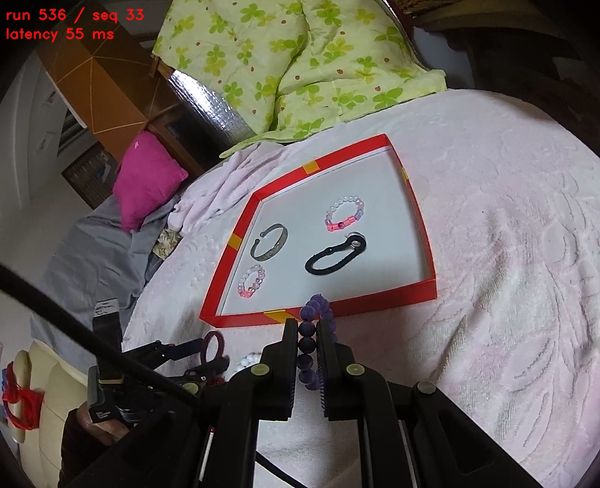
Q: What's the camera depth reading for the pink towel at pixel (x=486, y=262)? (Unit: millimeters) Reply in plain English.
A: In this image, the depth of the pink towel at pixel (x=486, y=262) is roughly 150 mm.
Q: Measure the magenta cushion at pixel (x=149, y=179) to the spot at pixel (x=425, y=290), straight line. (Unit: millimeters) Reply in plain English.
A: The direct distance between the magenta cushion at pixel (x=149, y=179) and the spot at pixel (x=425, y=290) works out to 985 mm.
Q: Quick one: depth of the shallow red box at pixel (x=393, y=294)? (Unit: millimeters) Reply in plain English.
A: From the viewpoint of this photo, the shallow red box at pixel (x=393, y=294) is 160 mm away.
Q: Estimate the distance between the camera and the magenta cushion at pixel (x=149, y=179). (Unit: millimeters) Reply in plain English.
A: The distance from the camera to the magenta cushion at pixel (x=149, y=179) is 727 mm.
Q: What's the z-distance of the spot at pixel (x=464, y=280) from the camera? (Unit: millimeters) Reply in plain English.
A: Along the camera's viewing axis, the spot at pixel (x=464, y=280) is 155 mm out.
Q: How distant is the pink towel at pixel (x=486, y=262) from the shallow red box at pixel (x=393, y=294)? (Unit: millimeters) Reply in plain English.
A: The vector from the shallow red box at pixel (x=393, y=294) to the pink towel at pixel (x=486, y=262) has a length of 93 mm.
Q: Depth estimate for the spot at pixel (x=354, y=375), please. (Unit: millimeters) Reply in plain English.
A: The distance between the lens and the spot at pixel (x=354, y=375) is 74 mm.
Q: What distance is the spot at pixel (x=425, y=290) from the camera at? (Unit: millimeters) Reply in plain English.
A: Relative to the camera, the spot at pixel (x=425, y=290) sits at a depth of 151 mm.
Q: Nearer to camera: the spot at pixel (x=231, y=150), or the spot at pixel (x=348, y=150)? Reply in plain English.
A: The spot at pixel (x=231, y=150) and the spot at pixel (x=348, y=150) differ in depth, and the closer of them is the spot at pixel (x=348, y=150).
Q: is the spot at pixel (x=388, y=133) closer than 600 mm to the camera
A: yes
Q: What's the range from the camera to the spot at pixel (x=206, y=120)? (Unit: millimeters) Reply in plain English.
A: The distance between the lens and the spot at pixel (x=206, y=120) is 908 mm.
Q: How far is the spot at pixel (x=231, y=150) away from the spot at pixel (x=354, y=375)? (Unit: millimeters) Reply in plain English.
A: The distance separating the spot at pixel (x=231, y=150) and the spot at pixel (x=354, y=375) is roughly 857 mm.
